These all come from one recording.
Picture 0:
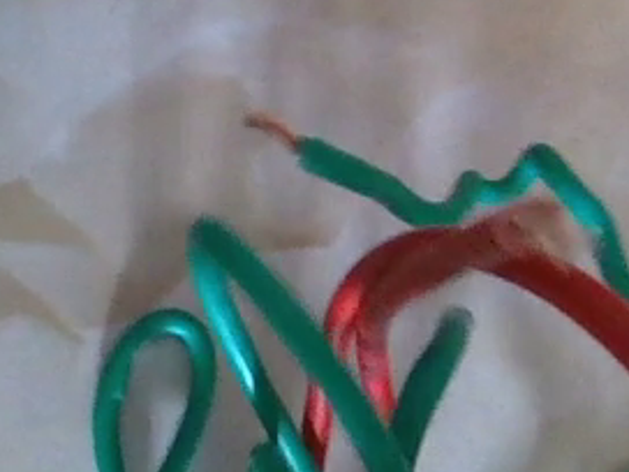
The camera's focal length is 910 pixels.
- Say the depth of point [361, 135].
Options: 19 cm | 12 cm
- 12 cm
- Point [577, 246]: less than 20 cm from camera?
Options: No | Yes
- Yes
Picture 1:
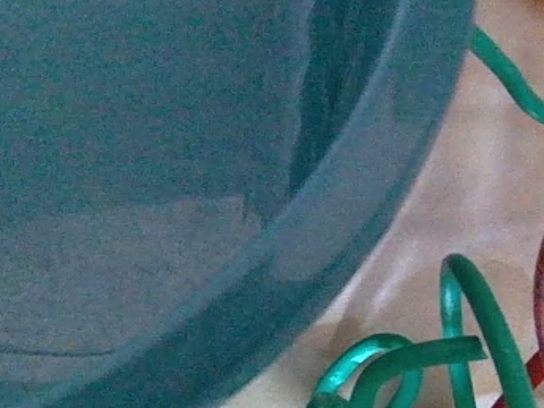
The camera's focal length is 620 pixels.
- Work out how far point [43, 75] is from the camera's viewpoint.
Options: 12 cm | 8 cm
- 12 cm
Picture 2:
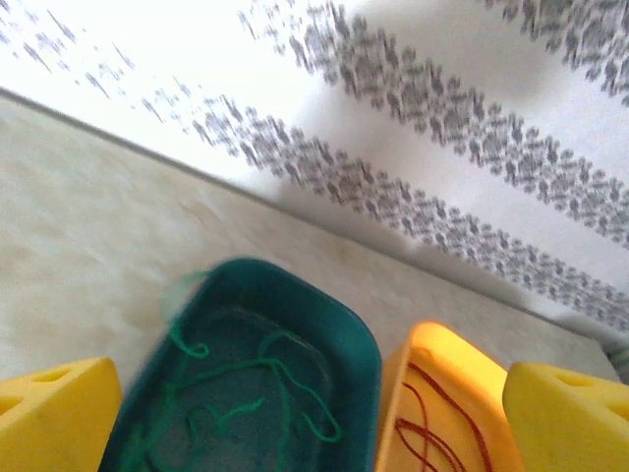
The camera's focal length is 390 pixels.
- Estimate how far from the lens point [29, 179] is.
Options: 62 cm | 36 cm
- 36 cm
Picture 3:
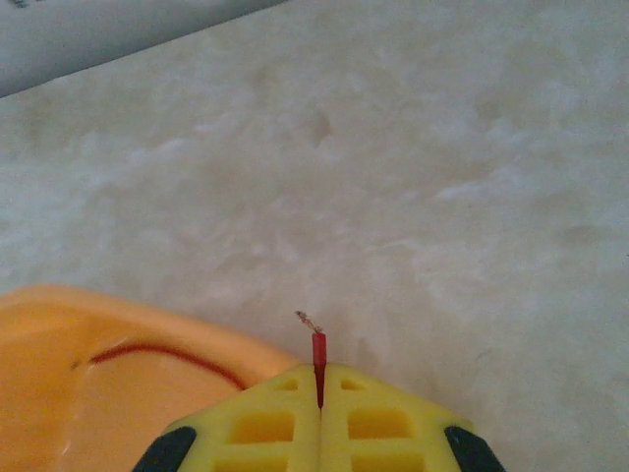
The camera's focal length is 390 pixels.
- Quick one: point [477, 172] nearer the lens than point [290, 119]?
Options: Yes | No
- Yes
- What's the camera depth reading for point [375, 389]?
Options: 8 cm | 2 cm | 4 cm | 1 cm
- 8 cm
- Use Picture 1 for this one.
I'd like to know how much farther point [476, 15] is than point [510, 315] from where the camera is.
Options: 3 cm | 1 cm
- 3 cm
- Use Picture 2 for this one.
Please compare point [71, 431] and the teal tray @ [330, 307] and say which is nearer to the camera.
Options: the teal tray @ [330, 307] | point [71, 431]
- point [71, 431]
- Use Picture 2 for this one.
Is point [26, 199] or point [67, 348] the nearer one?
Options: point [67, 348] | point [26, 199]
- point [67, 348]
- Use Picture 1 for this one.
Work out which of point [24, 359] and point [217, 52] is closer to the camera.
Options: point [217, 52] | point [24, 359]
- point [24, 359]
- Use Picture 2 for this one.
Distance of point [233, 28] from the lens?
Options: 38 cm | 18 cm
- 38 cm
